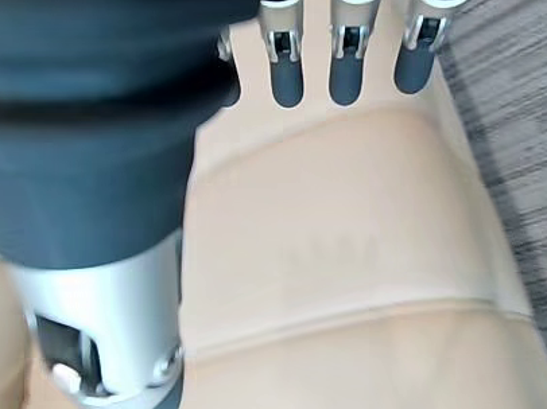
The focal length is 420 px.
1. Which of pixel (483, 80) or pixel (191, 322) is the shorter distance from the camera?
pixel (191, 322)
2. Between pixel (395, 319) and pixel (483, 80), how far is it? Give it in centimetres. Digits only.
57.9
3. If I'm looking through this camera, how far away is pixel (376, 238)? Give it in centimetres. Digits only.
37.0
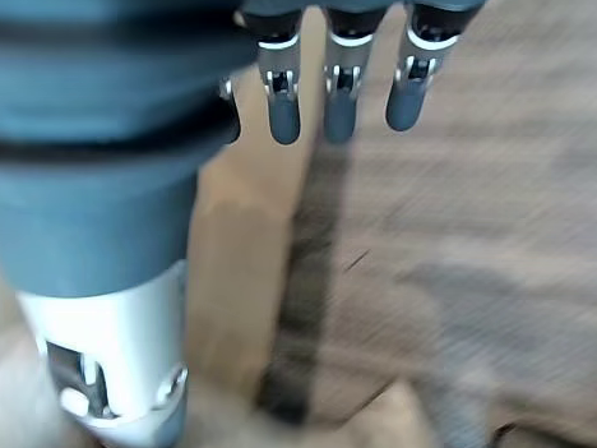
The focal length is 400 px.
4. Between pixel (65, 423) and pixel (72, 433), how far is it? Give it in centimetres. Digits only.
0.3
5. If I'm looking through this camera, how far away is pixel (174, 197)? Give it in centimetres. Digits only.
5.4
